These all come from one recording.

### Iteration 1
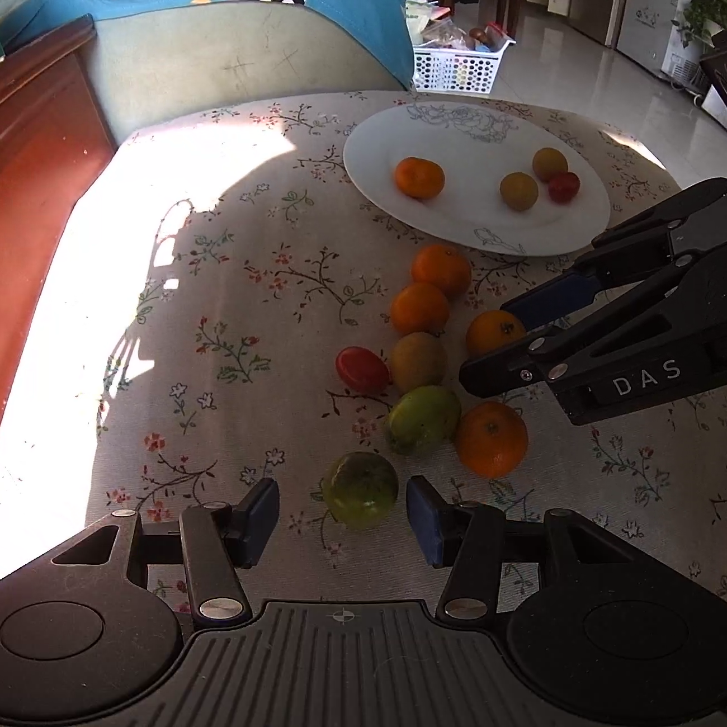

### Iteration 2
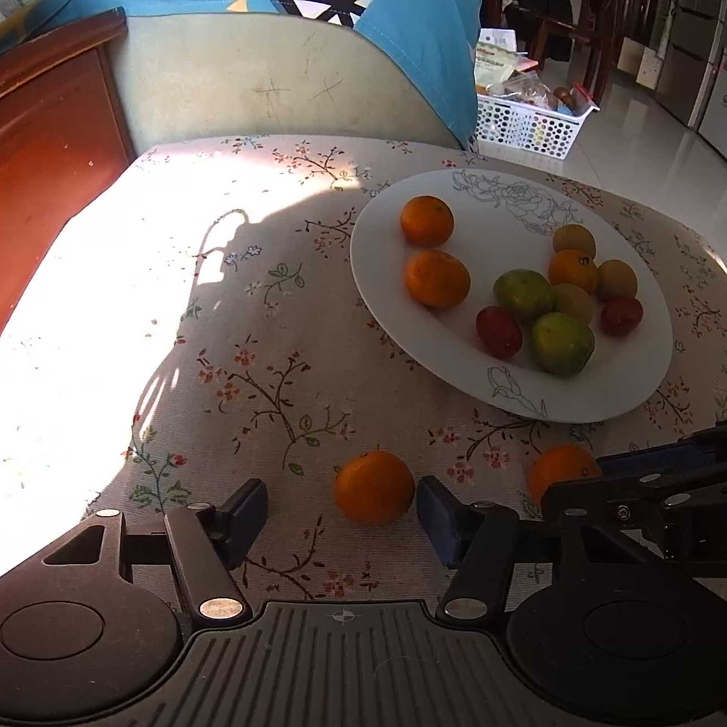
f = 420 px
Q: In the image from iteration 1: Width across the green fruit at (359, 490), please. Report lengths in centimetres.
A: 2.9 centimeters
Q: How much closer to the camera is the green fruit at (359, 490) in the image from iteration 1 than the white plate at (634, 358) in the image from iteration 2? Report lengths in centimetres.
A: 4.1 centimeters
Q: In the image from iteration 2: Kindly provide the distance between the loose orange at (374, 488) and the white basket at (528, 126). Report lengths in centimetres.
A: 121.7 centimeters
